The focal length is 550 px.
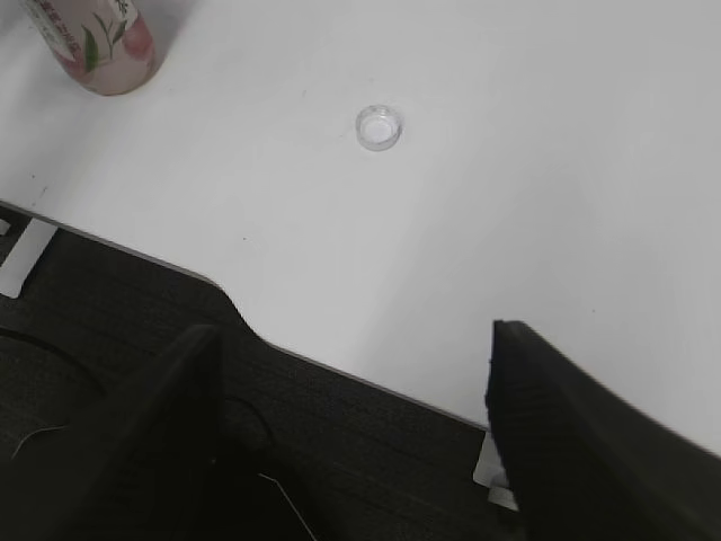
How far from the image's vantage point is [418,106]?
1.269ft

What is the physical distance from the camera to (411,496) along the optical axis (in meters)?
1.015

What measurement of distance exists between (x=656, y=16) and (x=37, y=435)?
3.879ft

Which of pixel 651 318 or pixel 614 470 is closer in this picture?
pixel 614 470

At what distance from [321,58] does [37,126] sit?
203 millimetres

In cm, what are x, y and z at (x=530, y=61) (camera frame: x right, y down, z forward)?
(11.9, -13.5, 39.8)

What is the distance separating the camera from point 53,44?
0.345m

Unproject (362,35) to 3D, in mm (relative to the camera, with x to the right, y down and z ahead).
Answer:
(-1, -159, 411)

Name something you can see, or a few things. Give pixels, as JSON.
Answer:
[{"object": "small pale ring", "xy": [380, 126]}]

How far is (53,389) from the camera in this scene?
3.593 feet

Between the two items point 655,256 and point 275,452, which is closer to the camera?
point 655,256

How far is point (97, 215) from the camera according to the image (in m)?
0.361

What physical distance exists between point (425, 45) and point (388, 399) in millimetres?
797

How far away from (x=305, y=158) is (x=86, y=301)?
3.152ft

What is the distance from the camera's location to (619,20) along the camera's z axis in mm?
409

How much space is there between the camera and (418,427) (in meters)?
1.052

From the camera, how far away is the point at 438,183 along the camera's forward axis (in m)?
0.365

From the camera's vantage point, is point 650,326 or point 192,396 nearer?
point 192,396
